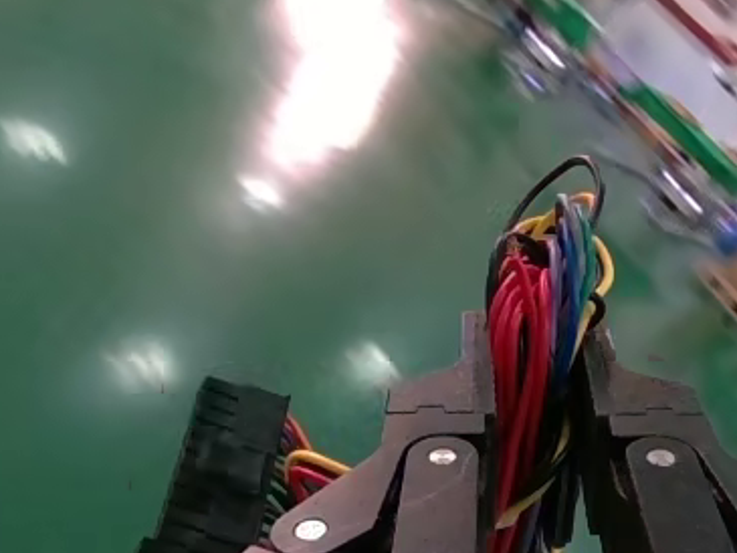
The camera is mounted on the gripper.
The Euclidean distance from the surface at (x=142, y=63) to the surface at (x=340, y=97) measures 119.4 cm.
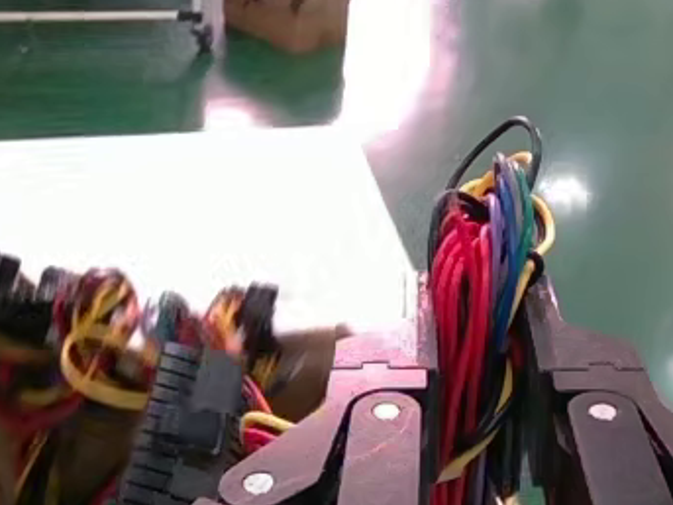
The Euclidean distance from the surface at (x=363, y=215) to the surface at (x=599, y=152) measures 173.2 cm.
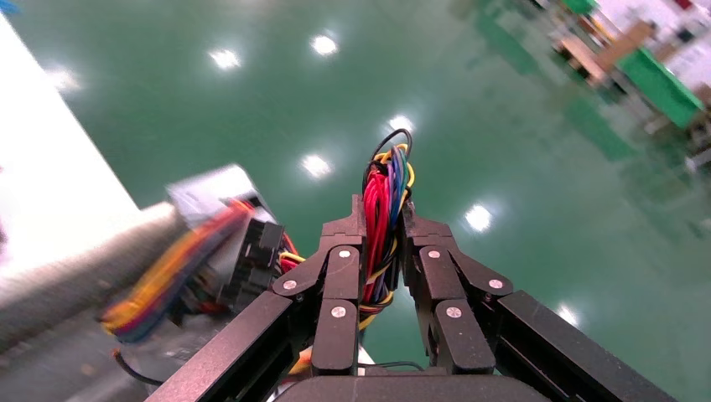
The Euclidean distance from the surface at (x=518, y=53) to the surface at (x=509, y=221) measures 283.5 cm.
